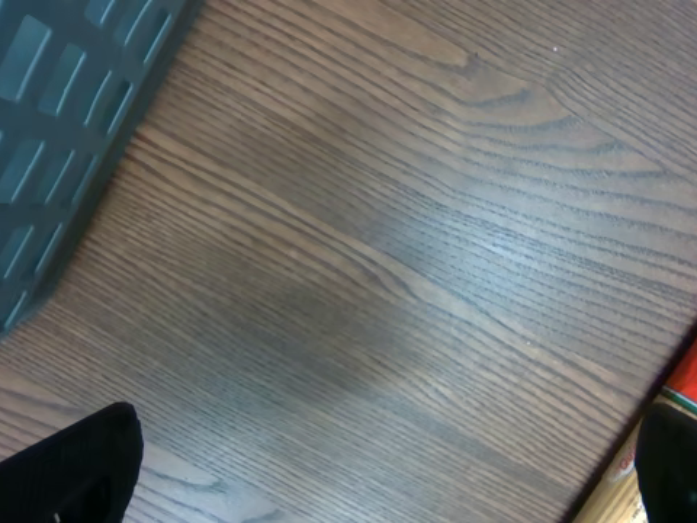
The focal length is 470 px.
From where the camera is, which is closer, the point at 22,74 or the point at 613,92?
the point at 22,74

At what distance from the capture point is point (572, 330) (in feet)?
0.882

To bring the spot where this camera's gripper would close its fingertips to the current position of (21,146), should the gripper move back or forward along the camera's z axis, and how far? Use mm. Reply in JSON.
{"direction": "forward", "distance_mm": 76}

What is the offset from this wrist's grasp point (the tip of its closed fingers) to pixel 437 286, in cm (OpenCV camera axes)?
(4.6, -1.9, 17.5)

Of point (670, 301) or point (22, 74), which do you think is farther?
point (670, 301)

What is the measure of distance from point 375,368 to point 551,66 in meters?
0.202

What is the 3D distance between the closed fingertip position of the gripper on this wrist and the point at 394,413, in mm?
189

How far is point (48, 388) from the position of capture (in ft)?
0.925

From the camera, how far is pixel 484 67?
26.4 cm

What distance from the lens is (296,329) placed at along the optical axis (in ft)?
0.901

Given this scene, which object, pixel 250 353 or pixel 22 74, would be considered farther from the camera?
pixel 250 353

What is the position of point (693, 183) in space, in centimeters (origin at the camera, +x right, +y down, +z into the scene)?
(20.4, -4.6, 26.2)

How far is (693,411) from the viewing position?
241 millimetres

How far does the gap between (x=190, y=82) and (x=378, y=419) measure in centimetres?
22.0

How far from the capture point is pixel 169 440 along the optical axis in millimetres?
281

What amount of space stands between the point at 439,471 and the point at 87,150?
0.250m

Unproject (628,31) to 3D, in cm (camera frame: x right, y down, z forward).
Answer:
(16.2, -13.3, 26.0)

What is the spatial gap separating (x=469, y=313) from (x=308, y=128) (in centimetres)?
14.0

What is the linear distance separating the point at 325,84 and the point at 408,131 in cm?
5.3

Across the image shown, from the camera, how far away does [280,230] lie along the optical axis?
0.272 m

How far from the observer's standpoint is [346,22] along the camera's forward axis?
0.871ft

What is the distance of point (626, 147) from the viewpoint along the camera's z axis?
0.862ft

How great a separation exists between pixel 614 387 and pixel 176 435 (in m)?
0.261

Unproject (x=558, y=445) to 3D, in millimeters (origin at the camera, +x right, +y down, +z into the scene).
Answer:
(126, 110, 272)

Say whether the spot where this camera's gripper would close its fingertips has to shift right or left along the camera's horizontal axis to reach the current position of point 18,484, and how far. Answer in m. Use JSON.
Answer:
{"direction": "left", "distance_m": 0.051}
